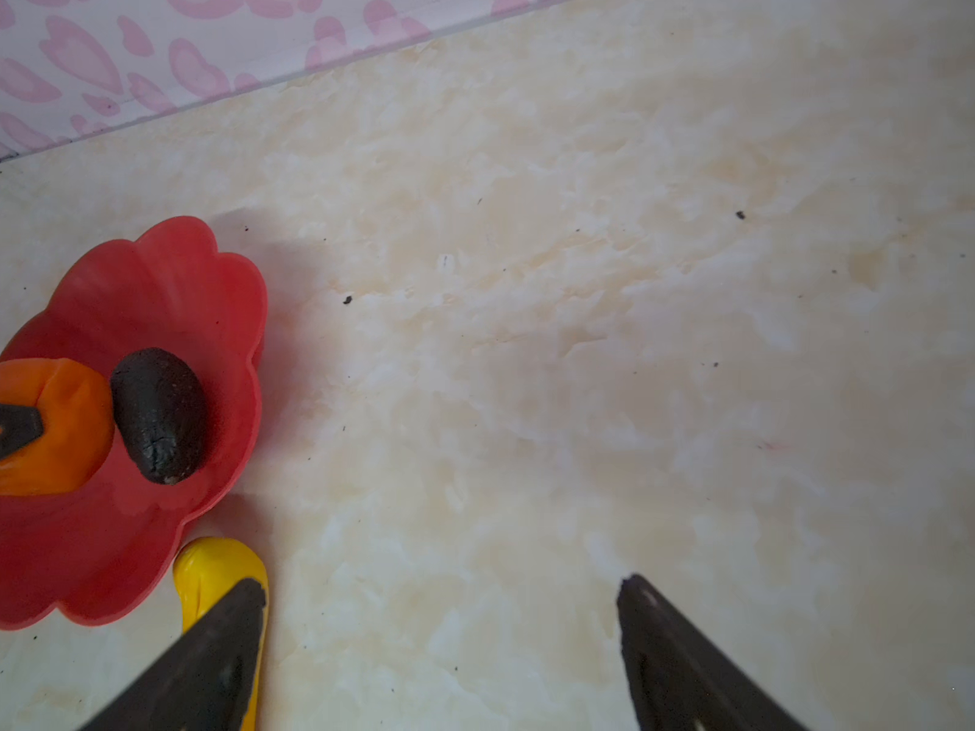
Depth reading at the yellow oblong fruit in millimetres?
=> 217
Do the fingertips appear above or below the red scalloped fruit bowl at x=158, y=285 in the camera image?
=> below
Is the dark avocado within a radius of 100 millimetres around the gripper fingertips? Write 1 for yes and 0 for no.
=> 0
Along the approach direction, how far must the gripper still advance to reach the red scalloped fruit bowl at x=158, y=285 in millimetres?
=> 253
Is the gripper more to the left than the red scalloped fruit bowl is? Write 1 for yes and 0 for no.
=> 0
